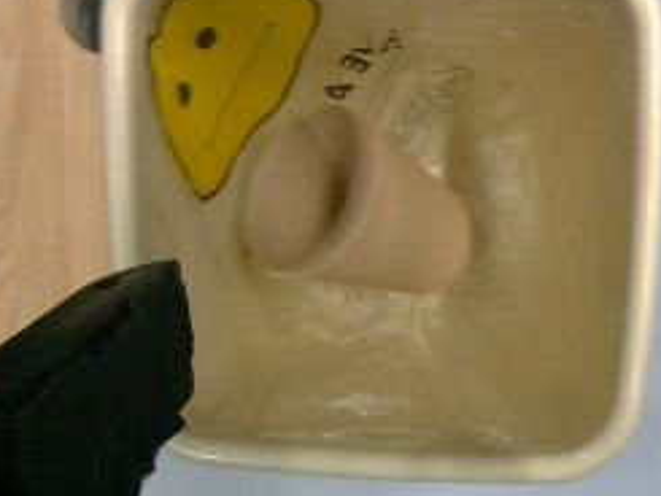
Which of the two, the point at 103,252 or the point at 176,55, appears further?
the point at 103,252

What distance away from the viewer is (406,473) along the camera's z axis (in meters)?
0.175

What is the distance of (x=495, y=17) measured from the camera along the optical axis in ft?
0.627

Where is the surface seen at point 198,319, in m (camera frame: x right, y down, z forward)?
(-0.046, 0.026, 0.220)

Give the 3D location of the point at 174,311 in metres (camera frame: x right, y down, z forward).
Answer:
(-0.022, 0.009, 0.088)

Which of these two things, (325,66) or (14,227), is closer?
(325,66)

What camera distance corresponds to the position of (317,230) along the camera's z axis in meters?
0.226

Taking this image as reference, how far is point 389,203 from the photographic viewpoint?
0.218 meters

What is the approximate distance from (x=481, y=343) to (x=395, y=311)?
53mm

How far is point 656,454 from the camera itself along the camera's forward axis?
0.966ft

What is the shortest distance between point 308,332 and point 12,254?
21.5cm

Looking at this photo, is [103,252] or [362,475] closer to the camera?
[362,475]

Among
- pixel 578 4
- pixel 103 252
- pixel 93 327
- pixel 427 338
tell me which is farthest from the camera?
pixel 103 252

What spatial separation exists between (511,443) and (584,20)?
13.3 centimetres

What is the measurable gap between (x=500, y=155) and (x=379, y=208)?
103mm

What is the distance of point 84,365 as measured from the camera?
0.070 meters

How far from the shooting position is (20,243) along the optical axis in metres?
0.389

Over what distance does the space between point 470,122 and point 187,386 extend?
228mm

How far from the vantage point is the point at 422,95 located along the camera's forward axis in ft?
0.887

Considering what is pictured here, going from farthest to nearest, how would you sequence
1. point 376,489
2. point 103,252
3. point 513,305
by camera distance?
point 103,252 > point 376,489 > point 513,305

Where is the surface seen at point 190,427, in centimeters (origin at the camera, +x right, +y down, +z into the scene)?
(-4.4, 5.7, 19.3)

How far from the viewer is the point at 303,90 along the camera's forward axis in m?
0.249

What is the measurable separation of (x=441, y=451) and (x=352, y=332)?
125 mm
